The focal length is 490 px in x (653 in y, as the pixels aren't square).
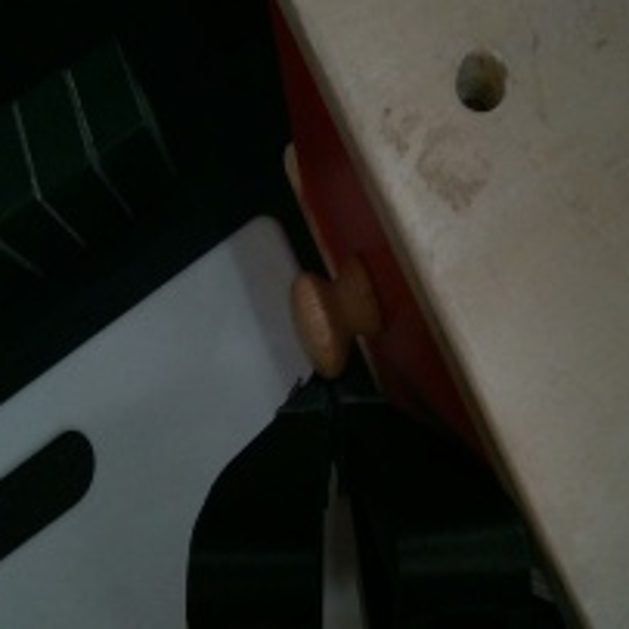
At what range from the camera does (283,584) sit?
0.229 ft

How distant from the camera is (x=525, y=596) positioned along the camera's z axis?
2.77 inches

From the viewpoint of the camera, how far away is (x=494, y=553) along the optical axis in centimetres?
7.1

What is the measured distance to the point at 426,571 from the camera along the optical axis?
70 mm

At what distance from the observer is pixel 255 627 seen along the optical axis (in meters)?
0.070

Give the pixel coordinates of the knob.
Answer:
[311, 314]

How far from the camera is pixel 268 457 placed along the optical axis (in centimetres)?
9.3

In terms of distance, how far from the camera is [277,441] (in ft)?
0.322

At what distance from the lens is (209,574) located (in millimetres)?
70
